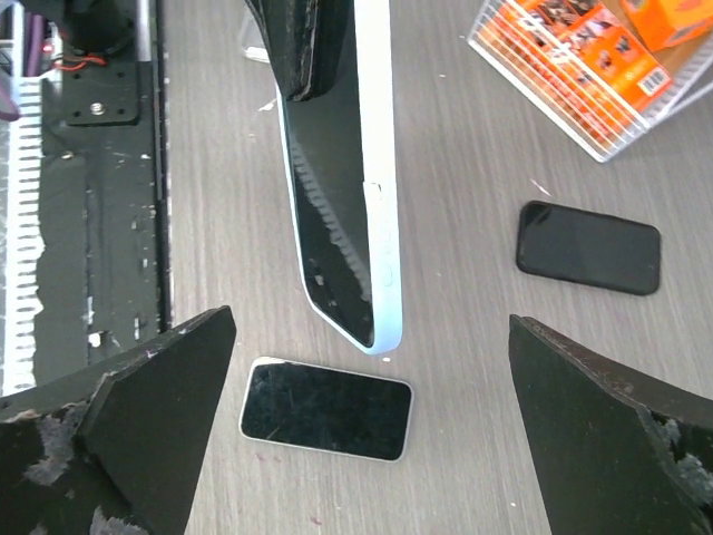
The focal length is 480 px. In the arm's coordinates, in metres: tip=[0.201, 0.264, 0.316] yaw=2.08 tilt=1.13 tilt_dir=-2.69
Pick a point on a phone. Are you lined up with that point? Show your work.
Phone: at (324, 409)
Where the gripper would land if lowered straight down: (358, 335)
Offset right in the picture ~ -0.006 m
Offset up in the picture ~ -0.037 m
Picture right, in the arm's axes = (cos(yaw), sin(yaw)) = (cos(2.08), sin(2.08)) = (-0.487, 0.873)
Picture up, in the arm's axes = (-sin(yaw), cos(yaw)) = (-0.873, -0.487)
Move = offset right * picture right + offset up * picture up = -0.006 * (-0.487, 0.873) + (-0.037) * (-0.873, -0.487) = (0.035, 0.013) m
New position = tip + move = (0.201, 0.264) + (0.035, 0.013) = (0.236, 0.277) m
Distance to move = sqrt(0.035**2 + 0.013**2) = 0.037 m
Lined up (within 0.02 m)? 0.037 >= 0.02, so no
